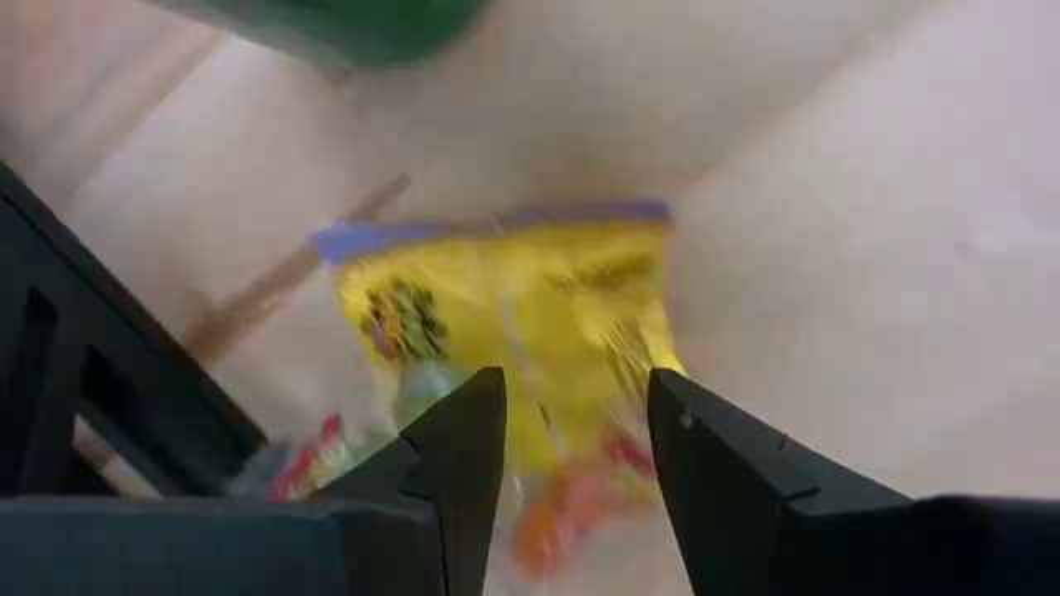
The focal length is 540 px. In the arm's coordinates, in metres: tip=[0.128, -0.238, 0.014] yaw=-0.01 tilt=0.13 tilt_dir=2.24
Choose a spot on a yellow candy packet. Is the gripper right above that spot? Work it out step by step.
Yellow candy packet: pixel (515, 333)
Going straight down, the gripper lands at: (582, 368)
Error right in the picture ≈ -0.015 m
Error up in the picture ≈ 0.009 m
Picture right, in the arm's axes = (cos(yaw), sin(yaw)) = (cos(-0.01), sin(-0.01)) = (1.000, -0.010)
Picture up, in the arm's axes = (-sin(yaw), cos(yaw)) = (0.010, 1.000)
Move = error right × picture right + error up × picture up = -0.015 × (1.000, -0.010) + 0.009 × (0.010, 1.000) = (-0.015, 0.009) m
Target = tip + move = (0.128, -0.238) + (-0.015, 0.009) = (0.113, -0.229) m
Length of the move = √((-0.015)² + 0.009²) = 0.017 m
Lined up (within 0.02 m)? 0.017 < 0.02, so yes
